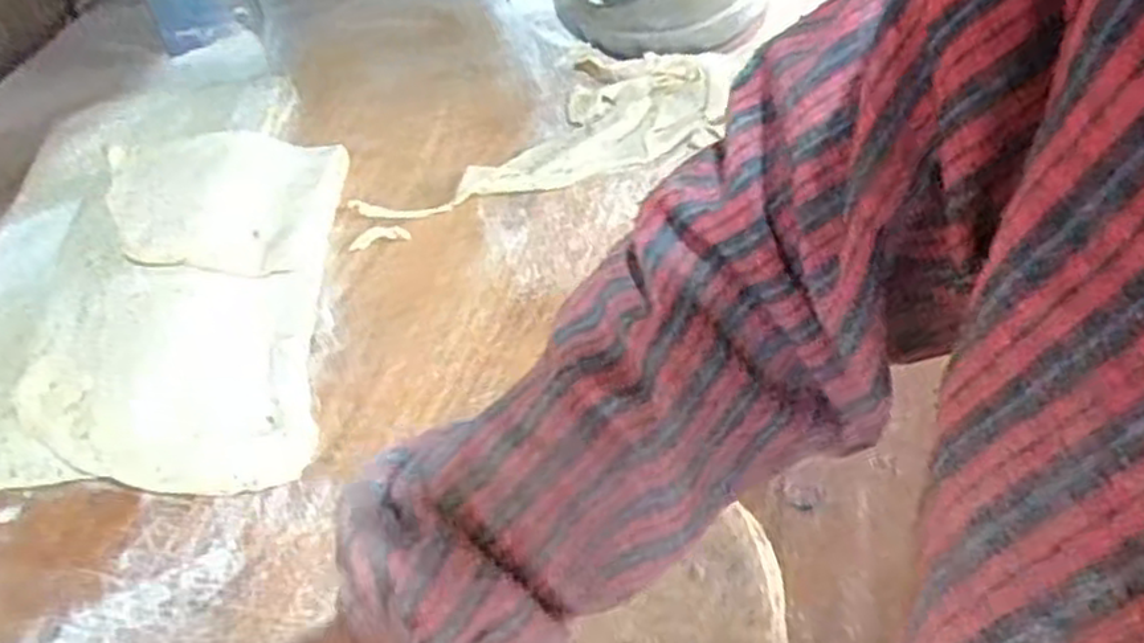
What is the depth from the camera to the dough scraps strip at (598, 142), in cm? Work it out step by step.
Edges: (346, 204), (725, 107)
Real size across the line of sight ≈ 29.4 cm
Size in pixels = √((725 - 346)² + (204 - 107)²) = 391 px
Focal length ≈ 950 px
Depth = focal length · real size / size in pixels = 950 · 29.4 / 391 = 71.4 cm
